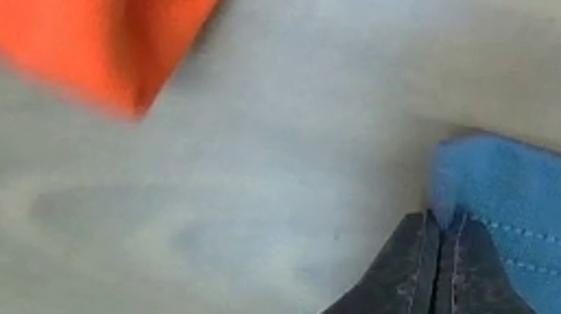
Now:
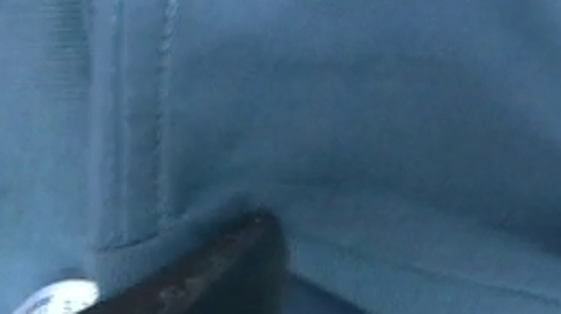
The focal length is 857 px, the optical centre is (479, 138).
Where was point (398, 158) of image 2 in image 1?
out of view
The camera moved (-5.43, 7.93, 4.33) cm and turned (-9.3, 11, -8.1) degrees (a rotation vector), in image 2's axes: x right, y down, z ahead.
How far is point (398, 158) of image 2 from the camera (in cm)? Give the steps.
Same point in image 1: out of view, so can't triangulate
Estimated depth ≈ 14.0 cm
